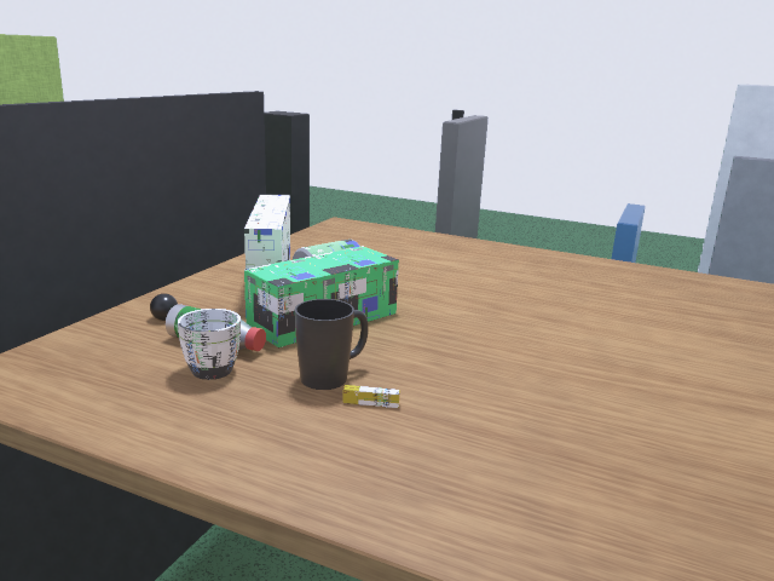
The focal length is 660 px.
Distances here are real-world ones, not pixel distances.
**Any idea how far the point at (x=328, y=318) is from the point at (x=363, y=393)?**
~11.8 centimeters

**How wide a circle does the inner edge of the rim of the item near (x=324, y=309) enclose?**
~6.6 centimeters

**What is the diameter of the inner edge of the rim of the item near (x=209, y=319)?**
~6.8 centimeters

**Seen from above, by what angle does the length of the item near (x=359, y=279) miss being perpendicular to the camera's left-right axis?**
~48°

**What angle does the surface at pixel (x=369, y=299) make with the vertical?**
~0°

